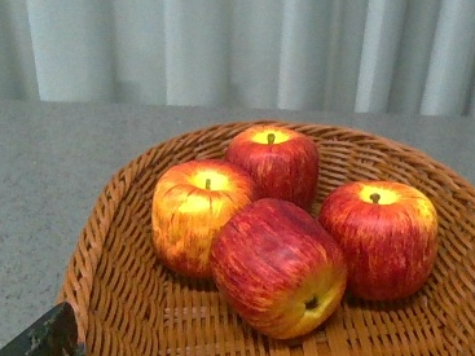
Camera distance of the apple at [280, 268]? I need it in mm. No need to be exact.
254 mm

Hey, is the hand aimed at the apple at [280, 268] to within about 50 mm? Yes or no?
no

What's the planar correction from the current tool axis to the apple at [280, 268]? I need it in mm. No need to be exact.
12 mm to the right and 86 mm down

